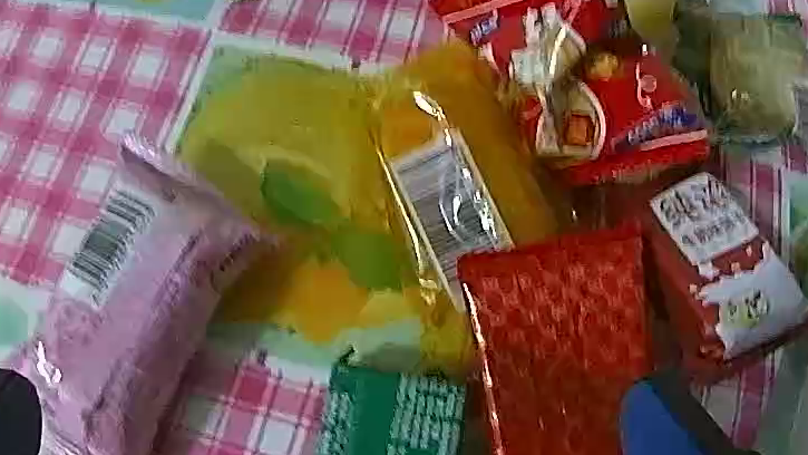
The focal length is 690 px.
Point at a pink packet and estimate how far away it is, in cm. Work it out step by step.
Position in the image: (148, 296)
Edges: (59, 281), (199, 350)
Span in the image = sqrt((199 - 59)^2 + (350 - 281)^2) = 156 px
Physical span: about 4.9 cm
Depth = focal length * physical span / span in the image = 690 * 4.9 / 156 = 21.7 cm
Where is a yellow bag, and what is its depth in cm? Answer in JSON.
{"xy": [444, 195], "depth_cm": 20.9}
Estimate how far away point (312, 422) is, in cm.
21.4
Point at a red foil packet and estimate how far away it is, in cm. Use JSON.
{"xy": [561, 418], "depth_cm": 18.7}
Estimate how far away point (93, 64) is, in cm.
28.1
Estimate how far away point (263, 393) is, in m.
0.22
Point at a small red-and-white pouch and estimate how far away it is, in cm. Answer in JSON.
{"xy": [722, 268], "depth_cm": 19.5}
